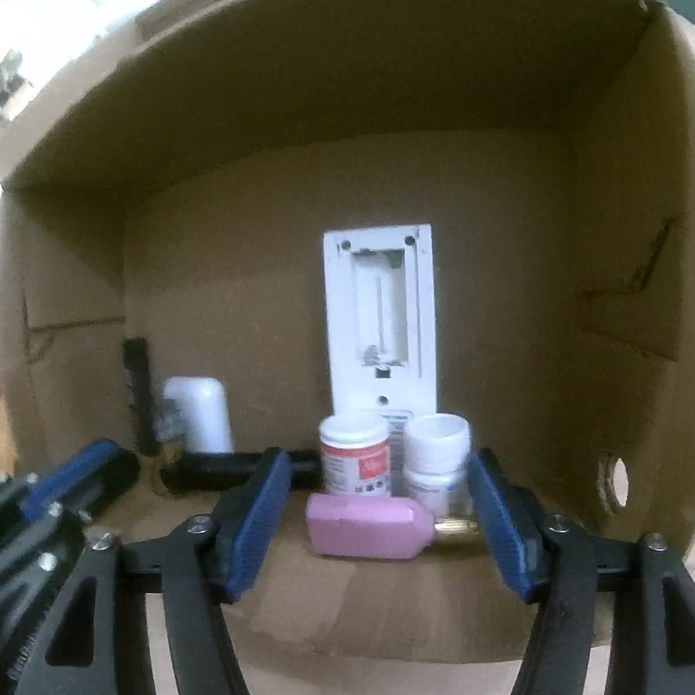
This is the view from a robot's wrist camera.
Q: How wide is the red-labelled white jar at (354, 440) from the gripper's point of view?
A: 2.4 centimetres.
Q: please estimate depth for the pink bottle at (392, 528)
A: 10.6 centimetres.
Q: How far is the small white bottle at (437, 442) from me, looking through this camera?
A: 10.8 centimetres.
